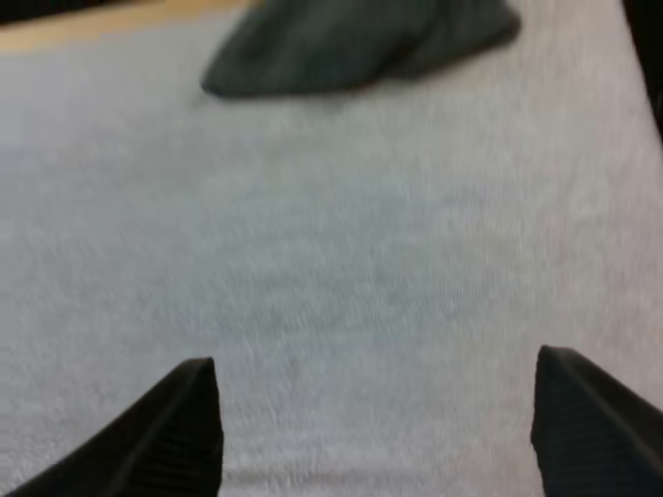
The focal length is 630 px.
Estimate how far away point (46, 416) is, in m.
0.471
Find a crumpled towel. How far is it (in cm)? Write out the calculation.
Position in the image: (352, 42)
Opposite edges: (220, 49), (485, 49)
Size in the image = 485 - 220 = 265 px
Physical size ≈ 23.4 cm
Distance = focal length × physical size / size in the image = 630 × 23.4 / 265 = 55.6 cm
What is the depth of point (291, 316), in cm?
46.7
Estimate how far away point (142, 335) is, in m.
0.487
